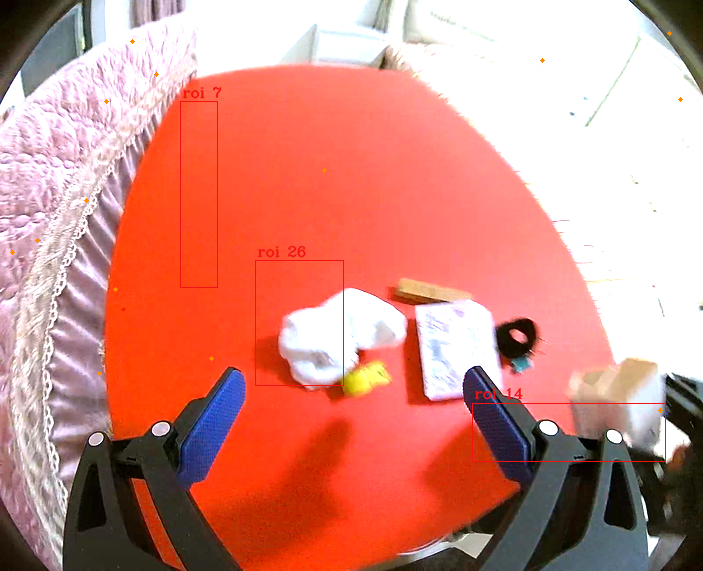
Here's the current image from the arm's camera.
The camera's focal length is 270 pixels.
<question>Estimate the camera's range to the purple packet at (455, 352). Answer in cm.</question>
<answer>Around 16.6 centimeters.</answer>
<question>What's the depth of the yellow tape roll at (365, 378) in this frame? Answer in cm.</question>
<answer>Around 15.1 centimeters.</answer>
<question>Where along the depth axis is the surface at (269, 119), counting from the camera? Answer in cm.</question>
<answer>Around 28.0 centimeters.</answer>
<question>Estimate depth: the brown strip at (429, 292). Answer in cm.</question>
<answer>Around 19.3 centimeters.</answer>
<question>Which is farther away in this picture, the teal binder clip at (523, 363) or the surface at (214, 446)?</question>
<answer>The teal binder clip at (523, 363).</answer>
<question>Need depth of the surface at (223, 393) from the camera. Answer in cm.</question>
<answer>Around 9.0 centimeters.</answer>
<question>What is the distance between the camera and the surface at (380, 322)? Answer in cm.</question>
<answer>Around 15.3 centimeters.</answer>
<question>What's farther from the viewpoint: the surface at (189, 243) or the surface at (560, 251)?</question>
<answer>The surface at (560, 251).</answer>
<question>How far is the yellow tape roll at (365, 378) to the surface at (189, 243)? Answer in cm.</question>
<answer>Around 16.9 centimeters.</answer>
